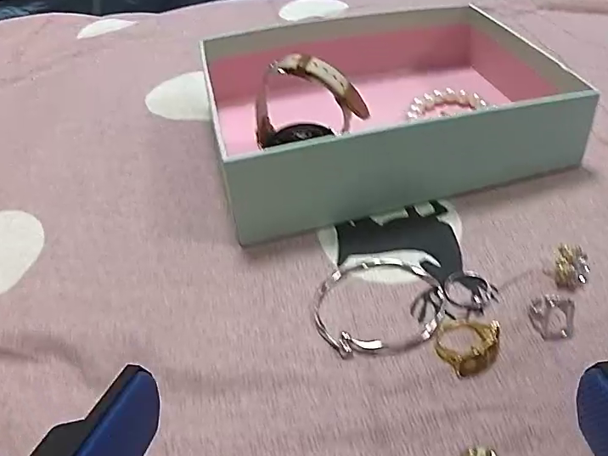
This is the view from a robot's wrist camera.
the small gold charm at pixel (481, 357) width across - 24mm
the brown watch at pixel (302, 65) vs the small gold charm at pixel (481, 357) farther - the brown watch
